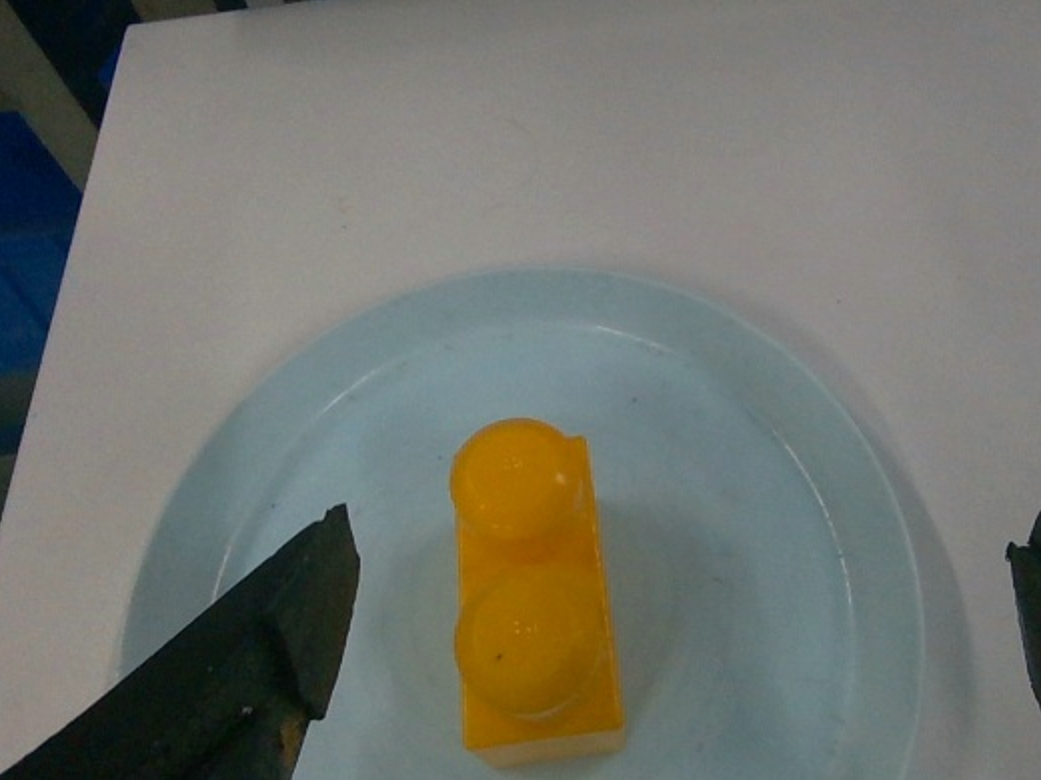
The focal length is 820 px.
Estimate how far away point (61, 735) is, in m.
0.07
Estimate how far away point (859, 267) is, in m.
0.26
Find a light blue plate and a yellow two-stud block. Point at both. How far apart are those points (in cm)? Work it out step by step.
Light blue plate: at (793, 473), depth ≈ 21.4 cm
Yellow two-stud block: at (531, 605), depth ≈ 14.3 cm
Offset across the image ≈ 6.3 cm
Depth offset = 21.4 - 14.3 = 7.1 cm
Distance = sqrt(offset across the image^2 + depth offset^2) = sqrt(6.3^2 + 7.1^2) = 9.5 cm
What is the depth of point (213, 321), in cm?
25.5
